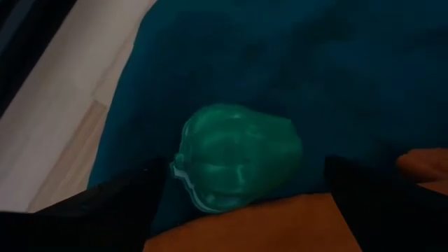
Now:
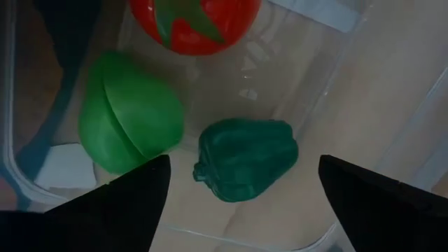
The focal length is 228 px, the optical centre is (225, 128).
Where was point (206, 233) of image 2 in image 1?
out of view
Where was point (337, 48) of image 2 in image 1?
out of view
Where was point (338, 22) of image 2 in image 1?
out of view
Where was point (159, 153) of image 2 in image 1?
on the gripper
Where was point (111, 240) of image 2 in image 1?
on the gripper
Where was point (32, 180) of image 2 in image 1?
out of view
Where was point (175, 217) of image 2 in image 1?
out of view
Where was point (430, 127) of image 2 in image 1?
out of view
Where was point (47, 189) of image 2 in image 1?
out of view
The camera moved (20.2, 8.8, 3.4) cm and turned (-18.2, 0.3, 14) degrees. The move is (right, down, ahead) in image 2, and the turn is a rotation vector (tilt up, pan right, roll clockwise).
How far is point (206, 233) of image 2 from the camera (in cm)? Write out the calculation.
In image 1: out of view, so can't triangulate
Estimated depth: about 18.6 cm
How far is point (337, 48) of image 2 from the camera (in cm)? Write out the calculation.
In image 1: out of view, so can't triangulate
Estimated depth: about 13.6 cm
